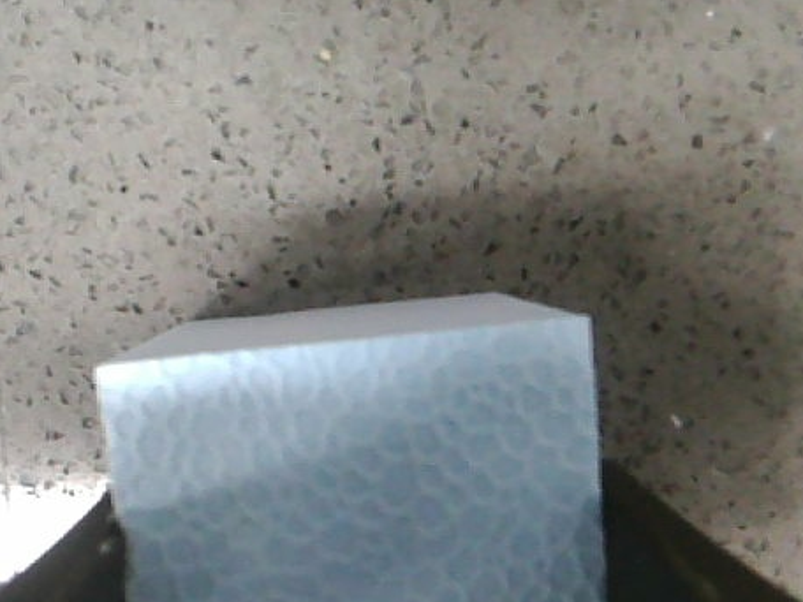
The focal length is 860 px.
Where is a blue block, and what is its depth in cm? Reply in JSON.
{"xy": [358, 488], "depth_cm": 10.2}
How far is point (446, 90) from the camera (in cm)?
16.4
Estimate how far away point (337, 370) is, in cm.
10.2
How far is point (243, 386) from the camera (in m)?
0.101
